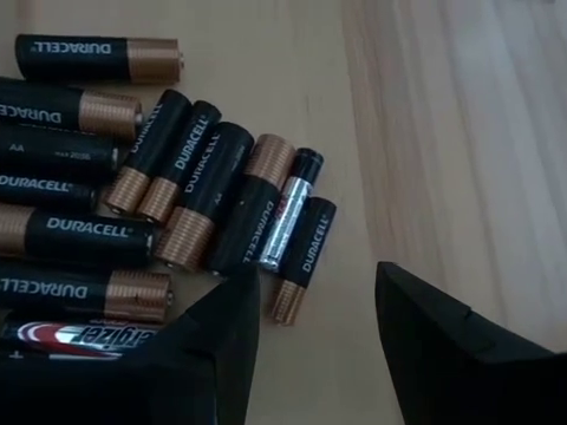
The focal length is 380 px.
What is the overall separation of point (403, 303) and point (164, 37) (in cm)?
12.1

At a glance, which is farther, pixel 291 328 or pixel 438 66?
pixel 438 66

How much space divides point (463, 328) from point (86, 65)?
0.416ft

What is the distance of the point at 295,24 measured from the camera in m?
0.15

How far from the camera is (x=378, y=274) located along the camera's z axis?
0.330 ft

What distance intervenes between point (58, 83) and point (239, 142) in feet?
0.20

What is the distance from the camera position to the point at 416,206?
5.79 inches

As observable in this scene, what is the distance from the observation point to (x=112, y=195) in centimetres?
11.5

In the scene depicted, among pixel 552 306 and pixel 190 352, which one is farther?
pixel 552 306

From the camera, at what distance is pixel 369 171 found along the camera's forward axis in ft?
0.48

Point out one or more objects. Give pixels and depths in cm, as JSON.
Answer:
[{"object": "small black-and-copper battery", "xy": [304, 256], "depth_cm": 12.4}]

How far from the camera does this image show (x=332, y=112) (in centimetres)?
14.8

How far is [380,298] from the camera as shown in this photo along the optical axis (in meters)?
0.10

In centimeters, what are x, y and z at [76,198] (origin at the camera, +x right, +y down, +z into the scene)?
(-6.1, -0.4, 11.2)

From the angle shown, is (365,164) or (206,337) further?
(365,164)

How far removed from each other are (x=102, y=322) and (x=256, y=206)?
5.5 cm

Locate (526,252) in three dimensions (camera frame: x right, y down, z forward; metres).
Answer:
(0.097, 0.016, 0.155)

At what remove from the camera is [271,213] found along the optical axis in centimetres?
12.3
